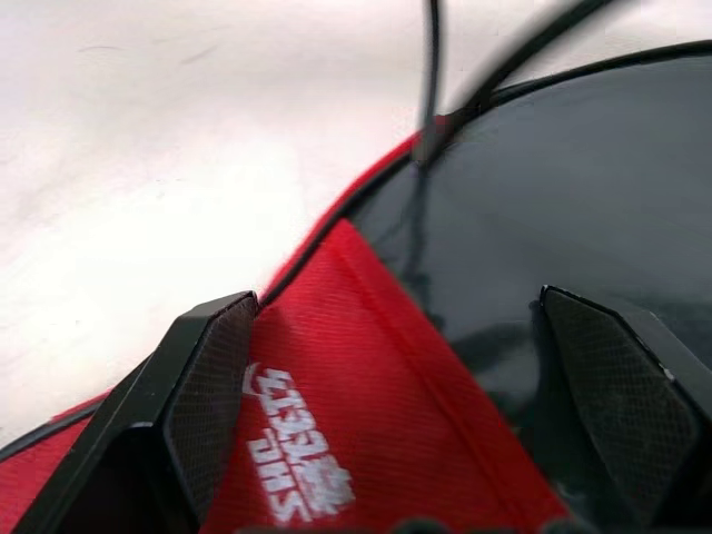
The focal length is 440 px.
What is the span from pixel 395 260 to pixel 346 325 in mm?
21

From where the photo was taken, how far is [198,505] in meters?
0.066

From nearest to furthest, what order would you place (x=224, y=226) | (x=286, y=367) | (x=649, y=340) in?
(x=649, y=340), (x=286, y=367), (x=224, y=226)

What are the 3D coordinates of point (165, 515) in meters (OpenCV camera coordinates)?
(-0.027, 0.036, 0.064)

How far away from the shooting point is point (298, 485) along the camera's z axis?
0.279ft

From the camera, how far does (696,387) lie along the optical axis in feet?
0.197

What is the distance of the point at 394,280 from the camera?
108 mm

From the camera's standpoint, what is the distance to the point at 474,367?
95 millimetres

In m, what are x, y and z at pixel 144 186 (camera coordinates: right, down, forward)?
(-0.082, -0.032, 0.173)

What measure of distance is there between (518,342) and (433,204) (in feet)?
0.148

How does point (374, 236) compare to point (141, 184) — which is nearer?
point (374, 236)

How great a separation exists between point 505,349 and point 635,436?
0.102 ft

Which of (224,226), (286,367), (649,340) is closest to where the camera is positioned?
(649,340)

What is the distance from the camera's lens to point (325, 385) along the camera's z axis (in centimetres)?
9.6

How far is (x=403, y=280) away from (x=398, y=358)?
2.0cm

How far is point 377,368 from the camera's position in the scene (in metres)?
0.097

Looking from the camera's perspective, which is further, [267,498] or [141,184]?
[141,184]

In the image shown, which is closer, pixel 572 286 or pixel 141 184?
pixel 572 286

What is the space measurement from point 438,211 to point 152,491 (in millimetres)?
91

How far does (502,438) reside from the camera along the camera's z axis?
88 mm

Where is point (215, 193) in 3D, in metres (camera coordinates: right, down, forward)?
(-0.051, -0.028, 0.167)

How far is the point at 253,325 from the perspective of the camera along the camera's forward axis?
0.107 metres

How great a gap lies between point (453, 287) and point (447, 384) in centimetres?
2.4
